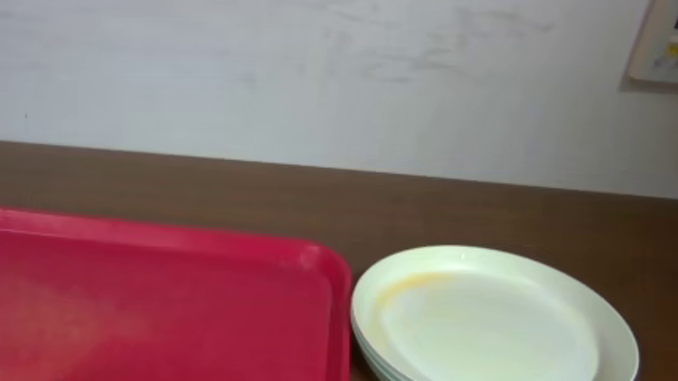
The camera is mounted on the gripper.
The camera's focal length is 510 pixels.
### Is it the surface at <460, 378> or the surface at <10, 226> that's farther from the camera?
The surface at <10, 226>.

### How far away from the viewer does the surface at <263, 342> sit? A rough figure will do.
~13 inches.

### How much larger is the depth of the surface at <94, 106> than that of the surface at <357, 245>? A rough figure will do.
~5 inches.

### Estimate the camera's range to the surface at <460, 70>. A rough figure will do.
~23 inches.

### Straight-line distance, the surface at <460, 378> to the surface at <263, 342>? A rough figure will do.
~5 inches.

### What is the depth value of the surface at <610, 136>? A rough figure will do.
~24 inches.

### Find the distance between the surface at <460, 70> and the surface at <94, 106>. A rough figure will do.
~17 inches.

